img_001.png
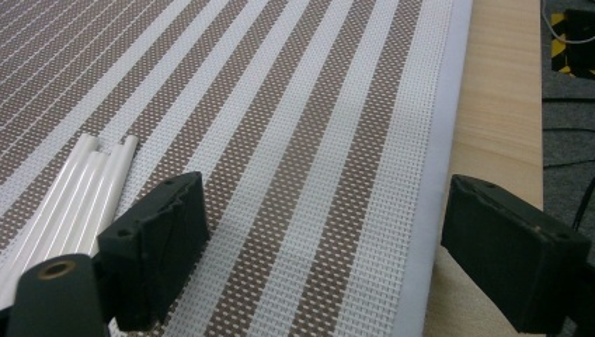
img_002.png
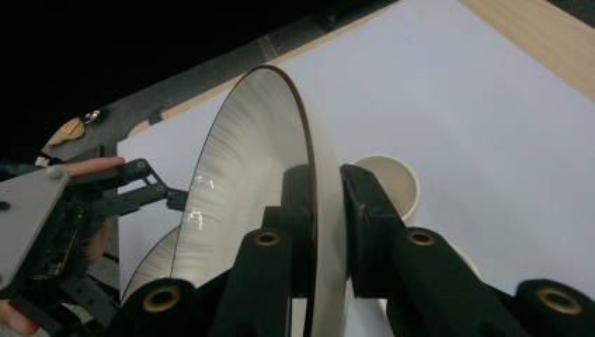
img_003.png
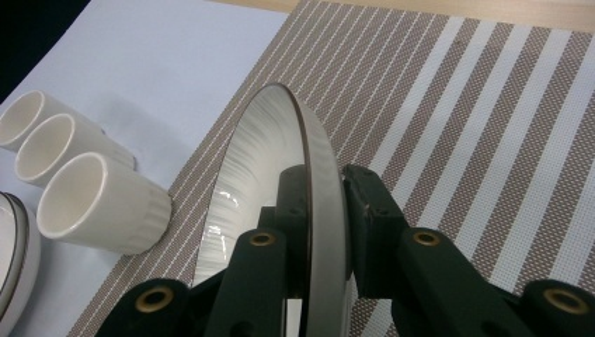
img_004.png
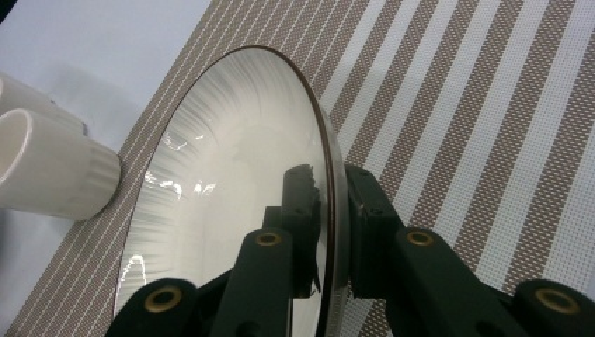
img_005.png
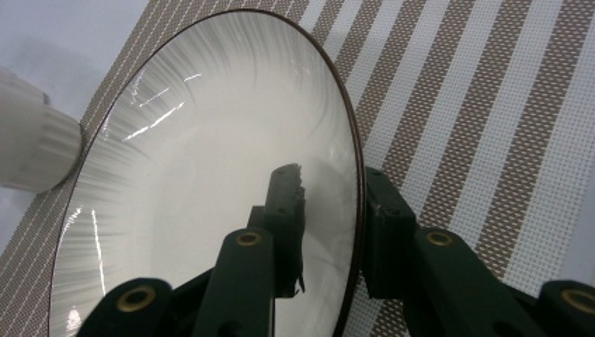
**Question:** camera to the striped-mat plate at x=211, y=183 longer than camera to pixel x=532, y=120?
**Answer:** Yep.

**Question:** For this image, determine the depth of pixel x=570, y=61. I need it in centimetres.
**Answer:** Approximately 12.5 cm.

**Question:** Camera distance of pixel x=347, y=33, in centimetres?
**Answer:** Approximately 16.9 cm.

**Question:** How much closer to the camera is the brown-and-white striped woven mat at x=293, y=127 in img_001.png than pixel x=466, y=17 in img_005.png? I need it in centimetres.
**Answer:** 2.5 cm.

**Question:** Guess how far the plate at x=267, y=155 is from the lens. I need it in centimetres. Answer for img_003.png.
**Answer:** Approximately 17.4 cm.

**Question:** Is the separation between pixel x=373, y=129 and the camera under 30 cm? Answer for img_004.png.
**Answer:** Yep.

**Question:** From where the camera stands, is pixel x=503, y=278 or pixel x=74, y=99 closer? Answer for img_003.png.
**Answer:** Pixel x=503, y=278.

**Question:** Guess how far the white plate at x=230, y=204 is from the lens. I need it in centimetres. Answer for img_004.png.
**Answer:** Approximately 18.5 cm.

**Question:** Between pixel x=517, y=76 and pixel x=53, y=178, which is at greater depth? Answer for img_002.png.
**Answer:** Pixel x=517, y=76.

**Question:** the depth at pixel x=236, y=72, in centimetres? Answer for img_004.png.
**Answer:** Approximately 17.1 cm.

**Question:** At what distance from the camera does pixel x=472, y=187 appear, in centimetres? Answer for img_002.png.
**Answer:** Approximately 27.7 cm.

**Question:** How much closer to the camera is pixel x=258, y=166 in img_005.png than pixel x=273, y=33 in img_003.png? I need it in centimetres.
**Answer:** 15.0 cm.

